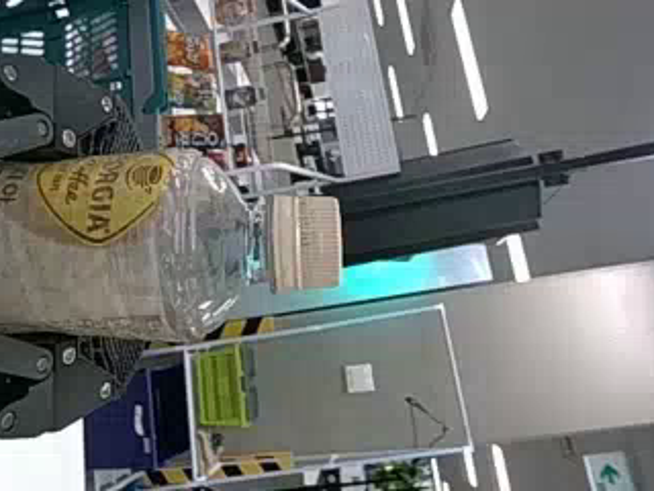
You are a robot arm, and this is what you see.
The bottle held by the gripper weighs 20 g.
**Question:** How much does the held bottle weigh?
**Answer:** The held bottle weighs 20 g.

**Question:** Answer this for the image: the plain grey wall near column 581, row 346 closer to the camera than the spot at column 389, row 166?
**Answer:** nope

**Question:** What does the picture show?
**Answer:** A gripper is holding a clear plastic bottle with a yellow label in a sideways view of an indoor room with shelves, crates and ceiling lights.

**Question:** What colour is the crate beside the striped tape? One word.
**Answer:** Green

